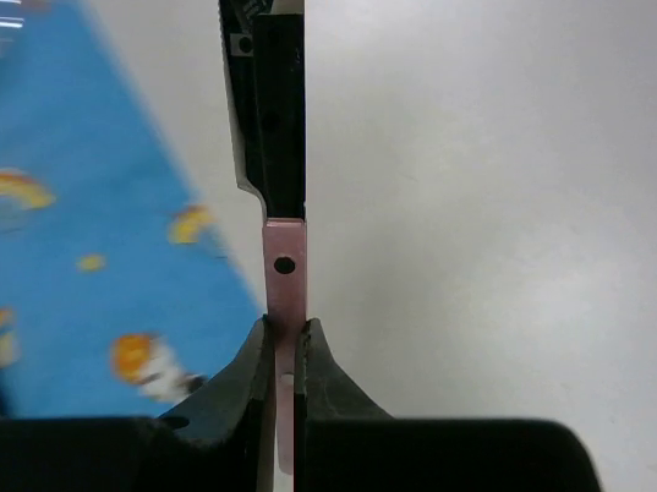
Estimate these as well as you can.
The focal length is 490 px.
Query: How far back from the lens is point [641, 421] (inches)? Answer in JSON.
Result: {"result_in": 11.5}
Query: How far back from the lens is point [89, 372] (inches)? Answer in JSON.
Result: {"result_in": 12.5}
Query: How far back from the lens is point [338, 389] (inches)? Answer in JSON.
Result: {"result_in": 3.5}
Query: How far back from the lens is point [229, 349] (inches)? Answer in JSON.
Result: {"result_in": 11.9}
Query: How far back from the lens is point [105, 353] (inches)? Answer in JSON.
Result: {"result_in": 12.3}
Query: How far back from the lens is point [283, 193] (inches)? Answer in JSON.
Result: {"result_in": 4.6}
